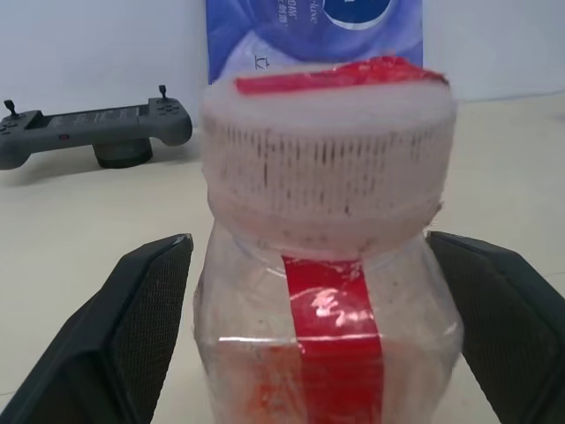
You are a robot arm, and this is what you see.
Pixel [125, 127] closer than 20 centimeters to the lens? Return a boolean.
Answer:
False
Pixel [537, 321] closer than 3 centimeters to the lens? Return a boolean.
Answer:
False
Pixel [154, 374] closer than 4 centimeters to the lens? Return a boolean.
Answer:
False
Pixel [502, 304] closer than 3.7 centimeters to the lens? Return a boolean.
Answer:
False
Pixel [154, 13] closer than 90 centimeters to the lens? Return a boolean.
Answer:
True
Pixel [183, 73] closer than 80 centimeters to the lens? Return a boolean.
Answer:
True
